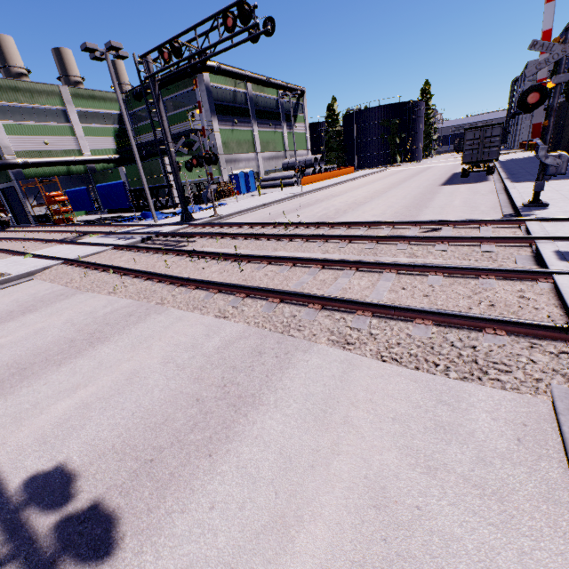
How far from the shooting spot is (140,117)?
4069 cm

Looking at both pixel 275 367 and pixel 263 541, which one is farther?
pixel 275 367

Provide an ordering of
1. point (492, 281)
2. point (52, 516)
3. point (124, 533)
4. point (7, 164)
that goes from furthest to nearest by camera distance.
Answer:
point (7, 164)
point (492, 281)
point (52, 516)
point (124, 533)

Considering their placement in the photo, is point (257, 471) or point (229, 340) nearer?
point (257, 471)

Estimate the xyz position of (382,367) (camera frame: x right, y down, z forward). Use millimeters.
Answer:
(1341, 1135, 3885)

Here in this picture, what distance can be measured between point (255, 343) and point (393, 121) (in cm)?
7115

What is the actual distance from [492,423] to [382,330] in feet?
6.06

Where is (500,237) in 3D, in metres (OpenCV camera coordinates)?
(5.52, -1.20, 7.29)

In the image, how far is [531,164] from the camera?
79.0ft

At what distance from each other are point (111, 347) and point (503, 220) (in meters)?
11.0

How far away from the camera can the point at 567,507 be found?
86.2 inches

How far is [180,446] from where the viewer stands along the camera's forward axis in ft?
10.3

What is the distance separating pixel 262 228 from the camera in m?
13.7

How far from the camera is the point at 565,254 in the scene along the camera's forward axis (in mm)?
5945

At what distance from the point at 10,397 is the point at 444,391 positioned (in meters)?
6.13

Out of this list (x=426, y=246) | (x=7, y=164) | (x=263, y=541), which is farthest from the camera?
(x=7, y=164)

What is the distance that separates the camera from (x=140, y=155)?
39719 mm

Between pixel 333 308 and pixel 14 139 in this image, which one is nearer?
pixel 333 308

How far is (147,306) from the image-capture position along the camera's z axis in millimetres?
6922

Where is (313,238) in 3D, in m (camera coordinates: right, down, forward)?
(1.03, -1.63, 10.16)

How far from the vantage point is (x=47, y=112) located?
33.8m

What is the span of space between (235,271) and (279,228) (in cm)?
532

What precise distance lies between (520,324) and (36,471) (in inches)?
242
